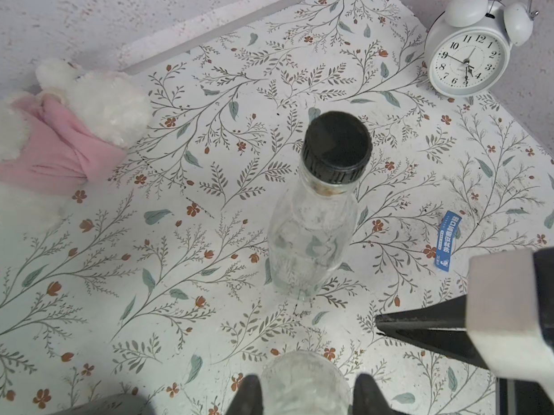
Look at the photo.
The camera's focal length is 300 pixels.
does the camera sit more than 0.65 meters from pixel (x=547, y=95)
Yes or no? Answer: no
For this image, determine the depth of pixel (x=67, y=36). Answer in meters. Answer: 0.453 meters
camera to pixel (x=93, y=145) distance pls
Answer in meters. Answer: 0.344 meters
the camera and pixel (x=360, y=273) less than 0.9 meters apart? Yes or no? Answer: yes
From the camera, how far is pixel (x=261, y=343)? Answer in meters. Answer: 0.332 meters
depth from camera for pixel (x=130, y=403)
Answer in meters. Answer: 0.306 meters
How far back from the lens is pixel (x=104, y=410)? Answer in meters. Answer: 0.272 meters
